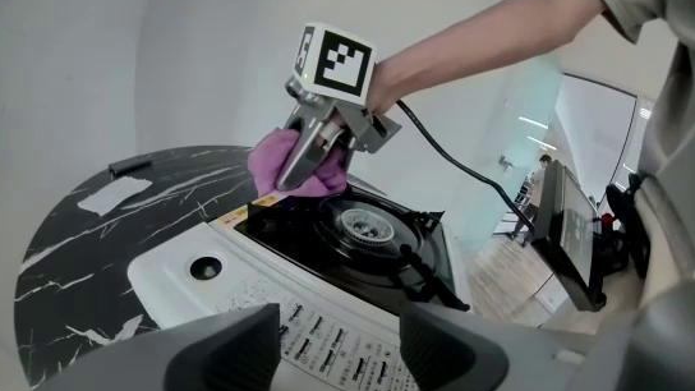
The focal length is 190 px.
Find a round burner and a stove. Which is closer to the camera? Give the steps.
Round burner: at (363, 225), depth ≈ 24.3 cm
Stove: at (341, 262), depth ≈ 16.5 cm
Depths: 16.5 < 24.3
Answer: stove
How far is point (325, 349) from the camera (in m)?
0.095
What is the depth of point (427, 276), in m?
0.150
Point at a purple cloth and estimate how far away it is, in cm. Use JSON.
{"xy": [330, 180], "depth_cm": 26.0}
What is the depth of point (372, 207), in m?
0.280
